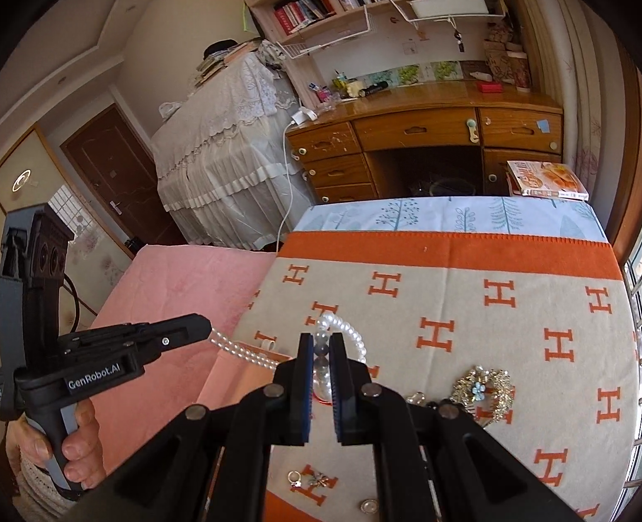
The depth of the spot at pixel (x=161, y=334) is 14 cm.
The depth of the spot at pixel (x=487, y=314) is 27 cm.
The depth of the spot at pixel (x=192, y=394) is 53 cm.
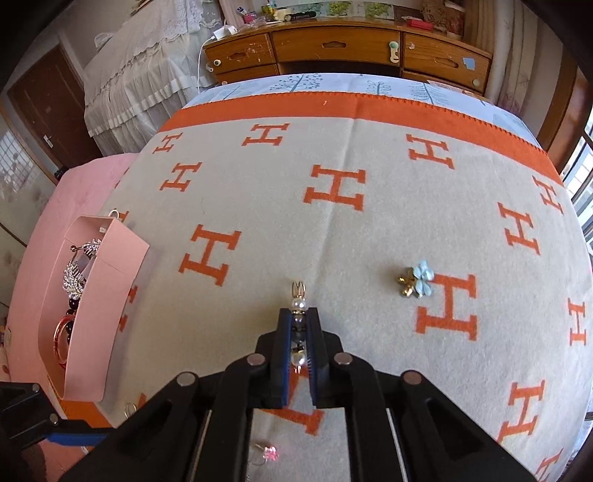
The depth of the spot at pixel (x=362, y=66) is 61 cm.
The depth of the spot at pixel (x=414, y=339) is 11 cm.
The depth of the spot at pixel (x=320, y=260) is 15 cm.
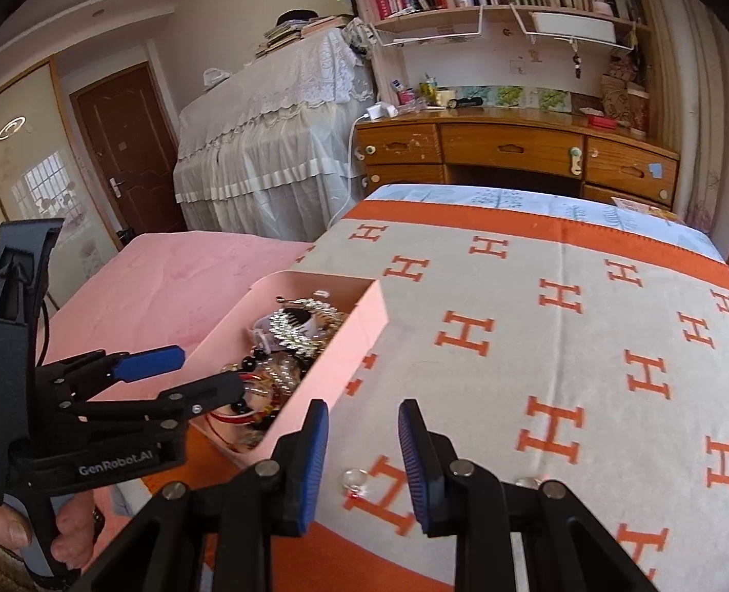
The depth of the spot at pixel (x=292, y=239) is 159 cm.
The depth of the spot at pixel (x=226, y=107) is 147 cm.
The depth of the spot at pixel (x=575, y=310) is 25 cm.
